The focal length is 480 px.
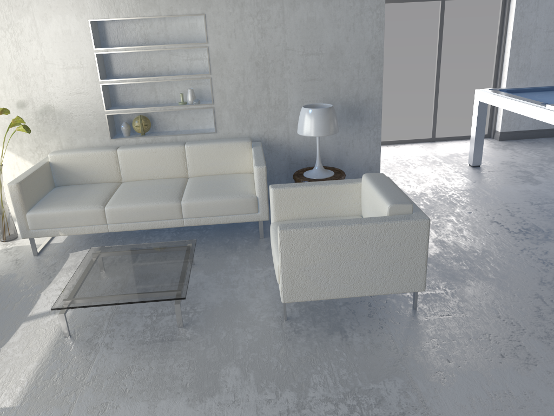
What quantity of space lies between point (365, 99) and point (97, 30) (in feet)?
7.80

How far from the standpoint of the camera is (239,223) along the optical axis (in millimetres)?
4079

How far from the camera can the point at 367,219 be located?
2.53m

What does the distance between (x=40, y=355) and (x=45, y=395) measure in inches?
13.6

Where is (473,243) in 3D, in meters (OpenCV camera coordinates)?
(1.44, 0.26, 3.52)

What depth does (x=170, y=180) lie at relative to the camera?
13.3 feet

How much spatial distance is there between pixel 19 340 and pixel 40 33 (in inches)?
98.7

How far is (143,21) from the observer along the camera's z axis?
4099 mm

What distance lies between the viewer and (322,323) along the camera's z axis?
2.69 metres

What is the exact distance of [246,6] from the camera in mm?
3923

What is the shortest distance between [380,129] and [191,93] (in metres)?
1.72

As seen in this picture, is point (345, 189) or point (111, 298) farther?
point (345, 189)

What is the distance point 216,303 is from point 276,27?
2368mm

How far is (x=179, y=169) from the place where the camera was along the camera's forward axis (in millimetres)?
4122

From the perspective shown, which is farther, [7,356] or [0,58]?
[0,58]

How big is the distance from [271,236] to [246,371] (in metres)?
0.89

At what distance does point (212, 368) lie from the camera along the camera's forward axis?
238 cm

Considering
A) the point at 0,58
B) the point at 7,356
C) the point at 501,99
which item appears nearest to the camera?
the point at 7,356

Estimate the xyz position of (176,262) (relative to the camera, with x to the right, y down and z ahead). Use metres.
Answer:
(-0.64, 0.35, 3.06)

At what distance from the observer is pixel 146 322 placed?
109 inches

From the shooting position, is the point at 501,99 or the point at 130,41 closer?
the point at 130,41

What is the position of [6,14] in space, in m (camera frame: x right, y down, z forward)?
(-2.15, -1.54, 3.81)

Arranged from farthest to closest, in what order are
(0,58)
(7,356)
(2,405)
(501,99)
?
(501,99), (0,58), (7,356), (2,405)
